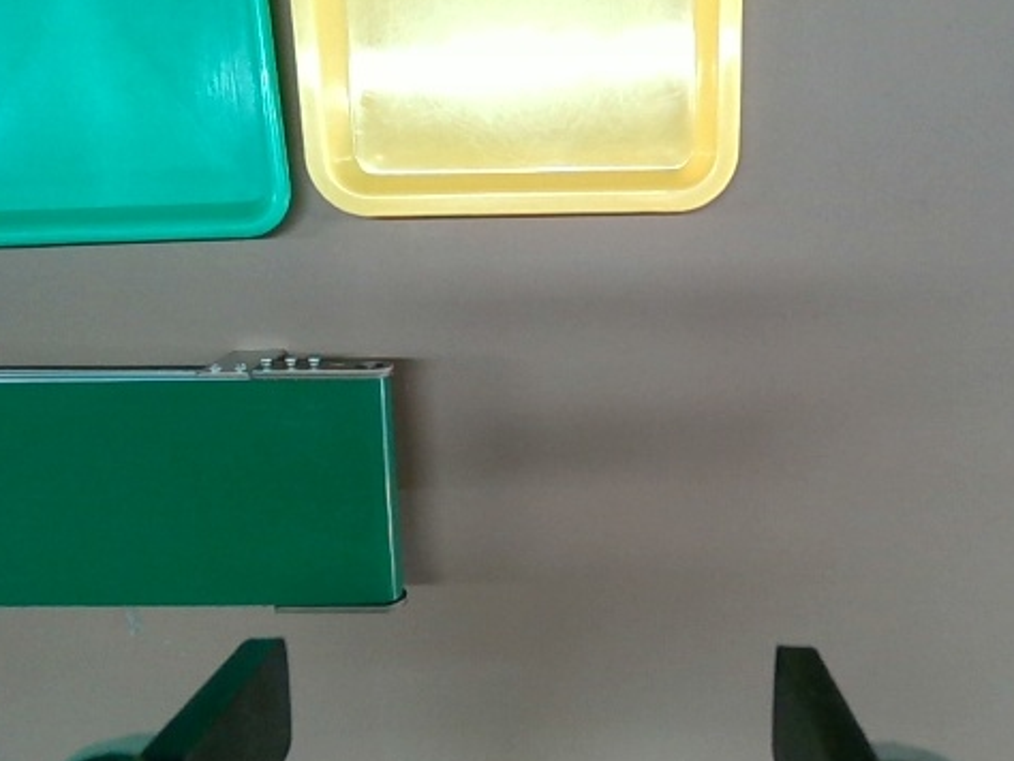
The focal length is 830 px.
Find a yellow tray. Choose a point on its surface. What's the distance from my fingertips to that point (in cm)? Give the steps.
Where the fingertips would meet: pixel (539, 665), depth ~ 16.4 cm
Yellow tray: pixel (516, 193), depth ~ 51.4 cm
Ahead = object depth - fingertip depth = 51.4 - 16.4 = 35.0 cm
Right of the fingertips ~ -3.7 cm
Down from the fingertips ~ -16.6 cm
Distance = sqrt(ahead**2 + right**2 + down**2) = sqrt(35.0**2 + (-3.7)**2 + (-16.6)**2) = 38.9 cm
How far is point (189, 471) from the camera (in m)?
0.503
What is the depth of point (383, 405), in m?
0.501
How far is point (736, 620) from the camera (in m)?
0.604
